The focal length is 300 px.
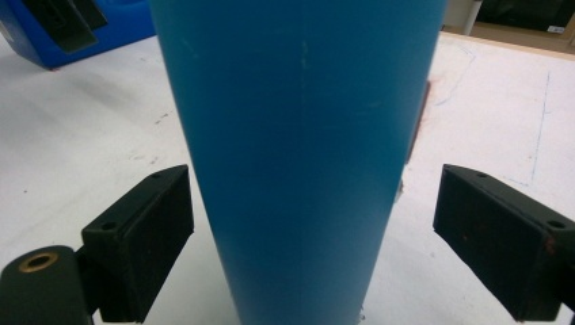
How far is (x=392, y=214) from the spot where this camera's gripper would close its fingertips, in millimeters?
83

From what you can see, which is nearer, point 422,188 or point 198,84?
point 198,84

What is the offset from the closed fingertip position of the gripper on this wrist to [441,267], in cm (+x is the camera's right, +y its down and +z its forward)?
(6.8, 4.6, 3.4)

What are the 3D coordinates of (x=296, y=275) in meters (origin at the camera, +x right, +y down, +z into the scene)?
(0.002, 0.023, 0.061)

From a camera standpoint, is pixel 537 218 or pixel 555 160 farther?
pixel 555 160

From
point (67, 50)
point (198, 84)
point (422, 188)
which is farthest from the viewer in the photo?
point (67, 50)

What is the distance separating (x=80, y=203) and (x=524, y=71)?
0.421 metres

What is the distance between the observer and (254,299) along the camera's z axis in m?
0.070

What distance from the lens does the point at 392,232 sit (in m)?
0.163

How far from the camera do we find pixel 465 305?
0.435ft

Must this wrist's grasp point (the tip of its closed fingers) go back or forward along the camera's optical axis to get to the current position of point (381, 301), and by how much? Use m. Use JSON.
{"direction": "forward", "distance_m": 0.023}

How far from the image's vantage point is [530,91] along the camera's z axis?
0.279m

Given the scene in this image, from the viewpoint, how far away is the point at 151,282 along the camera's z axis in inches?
2.70

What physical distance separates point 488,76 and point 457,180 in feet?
0.948

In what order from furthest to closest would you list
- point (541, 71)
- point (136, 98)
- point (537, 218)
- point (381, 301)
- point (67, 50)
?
point (541, 71), point (136, 98), point (67, 50), point (381, 301), point (537, 218)

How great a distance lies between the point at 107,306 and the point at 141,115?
22.6 cm

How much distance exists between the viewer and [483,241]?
73 mm

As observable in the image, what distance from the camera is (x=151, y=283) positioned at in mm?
69

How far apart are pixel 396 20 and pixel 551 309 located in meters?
0.069

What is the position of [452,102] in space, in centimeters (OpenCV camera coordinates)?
(14.9, -5.4, 26.5)

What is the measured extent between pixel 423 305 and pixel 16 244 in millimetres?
214

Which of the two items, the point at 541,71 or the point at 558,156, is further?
the point at 541,71

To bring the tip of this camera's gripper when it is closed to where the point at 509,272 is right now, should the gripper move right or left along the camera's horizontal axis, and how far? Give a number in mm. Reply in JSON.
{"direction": "right", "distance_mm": 41}

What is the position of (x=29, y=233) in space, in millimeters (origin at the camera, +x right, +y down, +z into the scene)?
(-147, 41, 167)

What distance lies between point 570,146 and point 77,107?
16.00 inches

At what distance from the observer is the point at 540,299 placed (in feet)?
0.201

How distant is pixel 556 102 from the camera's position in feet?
0.862
